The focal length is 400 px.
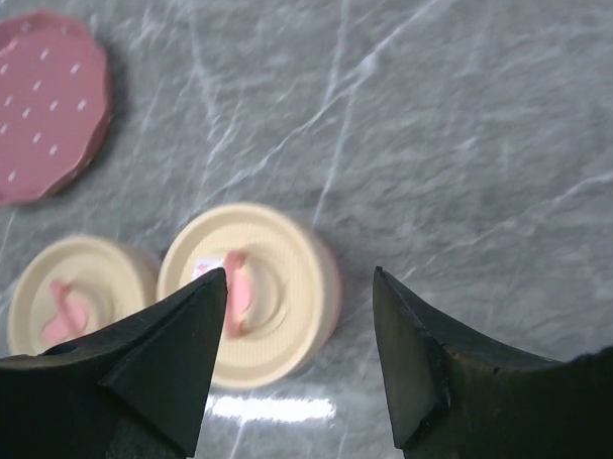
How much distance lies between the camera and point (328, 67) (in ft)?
1.082

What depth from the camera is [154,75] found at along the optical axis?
0.373m

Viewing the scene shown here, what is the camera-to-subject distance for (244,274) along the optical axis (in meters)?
0.247

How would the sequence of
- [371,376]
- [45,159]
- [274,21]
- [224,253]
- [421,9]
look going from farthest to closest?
1. [45,159]
2. [274,21]
3. [421,9]
4. [371,376]
5. [224,253]

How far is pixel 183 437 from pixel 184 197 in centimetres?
26.7

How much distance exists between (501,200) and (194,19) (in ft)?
1.031

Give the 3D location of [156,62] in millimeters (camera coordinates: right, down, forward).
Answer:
(-142, -158, 375)

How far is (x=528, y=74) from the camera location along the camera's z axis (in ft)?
0.950

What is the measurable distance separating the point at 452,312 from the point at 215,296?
20.0 cm

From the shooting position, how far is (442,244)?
28.6cm

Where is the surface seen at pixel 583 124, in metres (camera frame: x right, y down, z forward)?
(0.195, -0.074, 0.275)

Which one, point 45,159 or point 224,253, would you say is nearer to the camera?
point 224,253

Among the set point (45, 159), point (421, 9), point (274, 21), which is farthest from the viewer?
point (45, 159)

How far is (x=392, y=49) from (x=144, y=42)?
0.236 m

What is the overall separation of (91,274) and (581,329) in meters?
0.338

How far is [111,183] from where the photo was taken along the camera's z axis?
0.366 meters

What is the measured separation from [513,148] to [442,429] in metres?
0.268

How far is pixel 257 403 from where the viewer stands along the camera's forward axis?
0.988 ft

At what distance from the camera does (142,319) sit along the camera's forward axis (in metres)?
0.096

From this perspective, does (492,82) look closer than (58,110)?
Yes

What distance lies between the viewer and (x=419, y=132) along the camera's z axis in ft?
0.993

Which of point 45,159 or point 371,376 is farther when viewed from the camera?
point 45,159

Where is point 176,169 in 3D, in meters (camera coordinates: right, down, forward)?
(-0.115, -0.052, 0.351)
